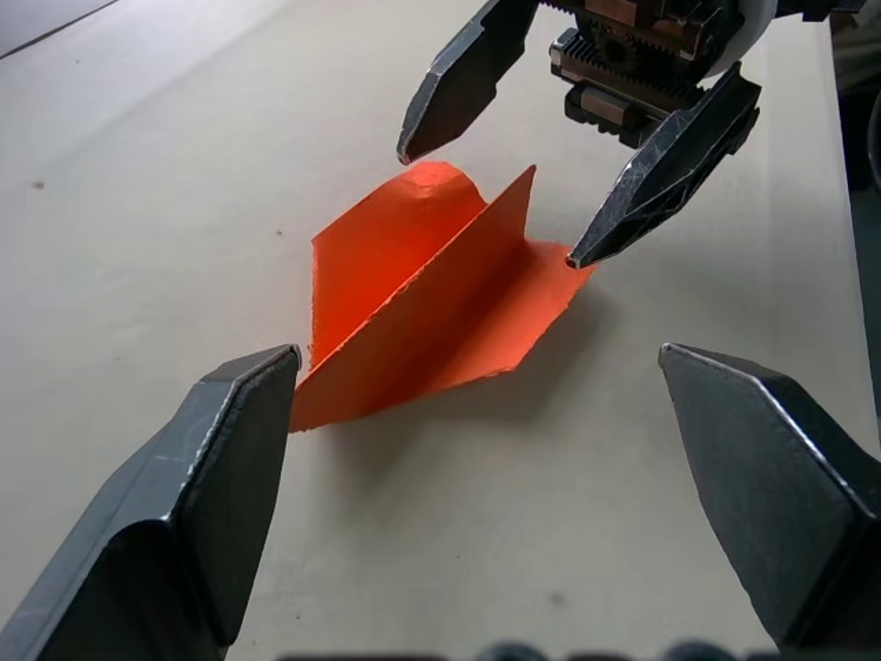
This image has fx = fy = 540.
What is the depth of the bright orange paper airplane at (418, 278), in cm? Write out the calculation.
True size ≈ 7.4 cm
Edges: (389, 182), (452, 386)
Size in the image = √((452 − 389)² + (386 − 182)²) = 214 px
Depth = focal length × true size / size in the image = 540 × 7.4 / 214 = 18.7 cm
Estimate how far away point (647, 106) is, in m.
0.174
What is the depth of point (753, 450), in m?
0.073
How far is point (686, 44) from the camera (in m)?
0.154
